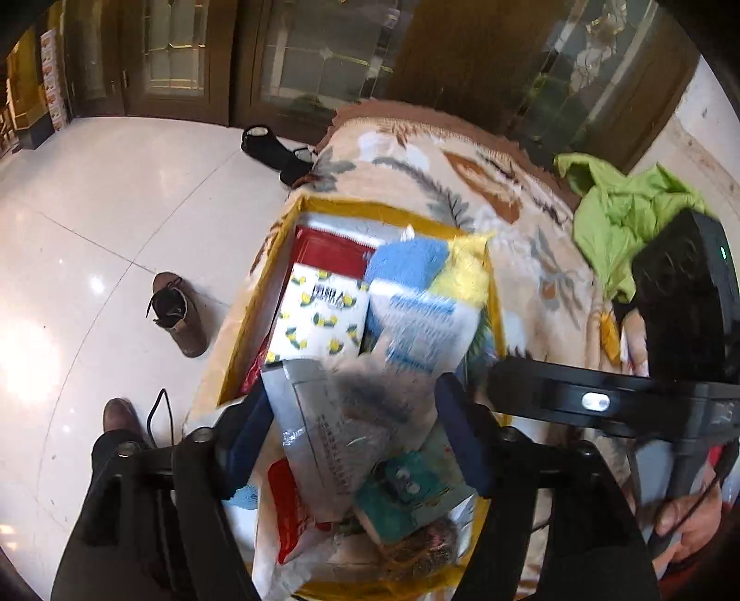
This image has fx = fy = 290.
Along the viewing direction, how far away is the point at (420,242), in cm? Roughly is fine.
Around 20 centimetres.
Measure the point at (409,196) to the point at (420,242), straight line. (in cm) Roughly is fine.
Around 14 centimetres, point to point.
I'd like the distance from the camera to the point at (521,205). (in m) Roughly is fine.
The depth is 0.37 metres.
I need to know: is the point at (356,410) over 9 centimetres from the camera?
Yes
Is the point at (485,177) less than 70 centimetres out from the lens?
Yes
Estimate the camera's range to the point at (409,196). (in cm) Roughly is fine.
Looks like 32 centimetres.
